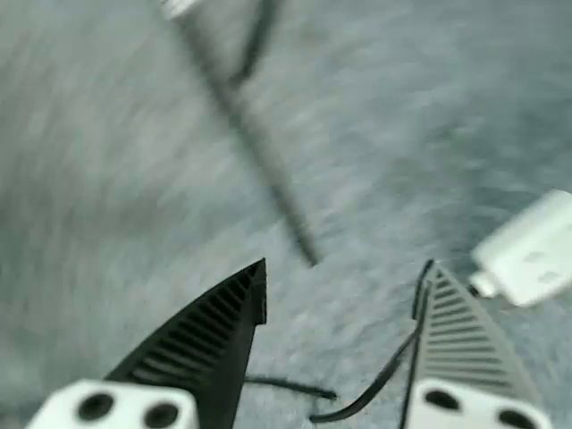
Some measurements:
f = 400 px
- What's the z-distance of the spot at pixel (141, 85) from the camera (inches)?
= 7.1
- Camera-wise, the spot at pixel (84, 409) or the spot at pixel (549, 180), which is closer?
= spot at pixel (84, 409)
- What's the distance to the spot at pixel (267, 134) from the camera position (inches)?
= 7.2
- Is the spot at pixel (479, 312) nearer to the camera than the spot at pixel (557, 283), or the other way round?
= spot at pixel (479, 312)
